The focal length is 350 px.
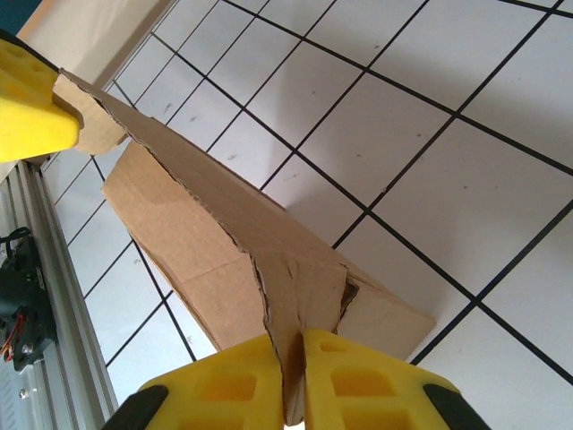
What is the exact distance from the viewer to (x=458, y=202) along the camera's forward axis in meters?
0.25

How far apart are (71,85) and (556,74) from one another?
0.30 meters

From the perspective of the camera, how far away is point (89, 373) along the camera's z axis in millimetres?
381

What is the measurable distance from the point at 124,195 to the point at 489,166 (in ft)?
0.78

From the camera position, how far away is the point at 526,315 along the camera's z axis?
209 millimetres

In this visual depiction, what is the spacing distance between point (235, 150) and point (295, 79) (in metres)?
0.10

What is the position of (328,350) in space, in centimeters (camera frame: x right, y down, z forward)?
(0.9, 2.9, 7.9)

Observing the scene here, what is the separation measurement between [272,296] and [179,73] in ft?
1.60

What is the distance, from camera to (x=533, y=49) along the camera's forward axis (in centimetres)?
25.8

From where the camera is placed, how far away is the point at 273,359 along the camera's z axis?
0.07 metres

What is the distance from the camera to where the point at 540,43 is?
0.844ft

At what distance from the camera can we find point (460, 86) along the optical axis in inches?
10.89

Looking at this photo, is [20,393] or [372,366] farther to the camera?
[20,393]

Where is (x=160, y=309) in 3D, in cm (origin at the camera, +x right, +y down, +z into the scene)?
(-12.8, 9.2, 35.8)

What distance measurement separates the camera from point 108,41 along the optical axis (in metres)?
0.64

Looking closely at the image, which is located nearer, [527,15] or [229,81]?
[527,15]

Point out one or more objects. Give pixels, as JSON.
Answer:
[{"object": "paper box", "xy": [224, 242]}]
